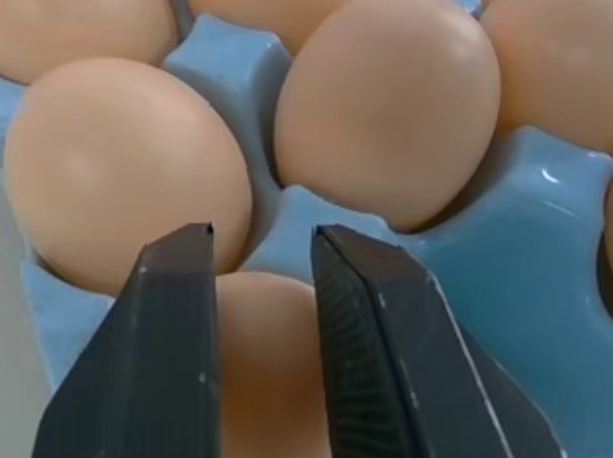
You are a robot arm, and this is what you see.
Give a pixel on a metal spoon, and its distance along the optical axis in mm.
There isn't a metal spoon in this view.
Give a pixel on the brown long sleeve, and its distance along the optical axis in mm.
I don't see the brown long sleeve anywhere in the frame.
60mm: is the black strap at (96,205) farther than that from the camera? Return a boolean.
I can't find the black strap in this picture.
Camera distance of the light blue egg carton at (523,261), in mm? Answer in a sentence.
I'd say 138mm.
